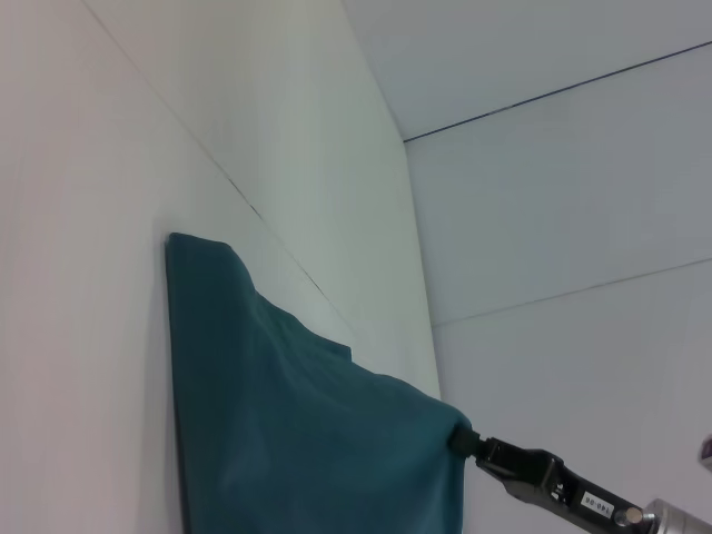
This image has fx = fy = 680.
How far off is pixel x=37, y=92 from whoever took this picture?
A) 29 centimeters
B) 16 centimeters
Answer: A) 29 centimeters
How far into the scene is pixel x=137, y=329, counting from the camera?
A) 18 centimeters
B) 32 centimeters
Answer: B) 32 centimeters
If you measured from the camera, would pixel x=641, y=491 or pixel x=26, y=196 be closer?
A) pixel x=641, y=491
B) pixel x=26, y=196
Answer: B) pixel x=26, y=196
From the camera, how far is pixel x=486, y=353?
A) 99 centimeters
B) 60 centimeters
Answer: A) 99 centimeters
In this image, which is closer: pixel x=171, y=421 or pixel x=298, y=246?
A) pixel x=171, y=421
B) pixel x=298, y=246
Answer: A) pixel x=171, y=421
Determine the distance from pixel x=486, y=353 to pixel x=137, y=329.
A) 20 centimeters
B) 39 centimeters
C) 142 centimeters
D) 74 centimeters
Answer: D) 74 centimeters
